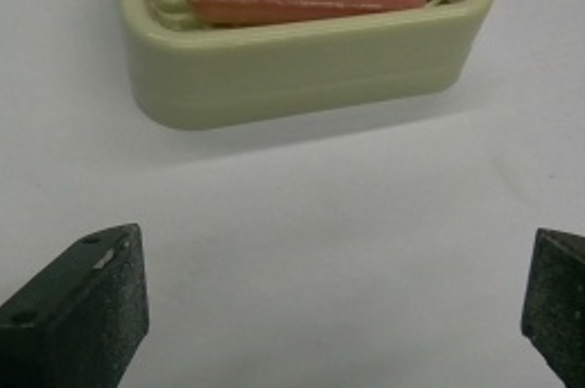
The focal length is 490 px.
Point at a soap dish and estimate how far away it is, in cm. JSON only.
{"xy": [217, 75], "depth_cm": 14.5}
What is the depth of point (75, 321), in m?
0.069
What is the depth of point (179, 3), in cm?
16.6
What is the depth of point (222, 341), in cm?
13.1
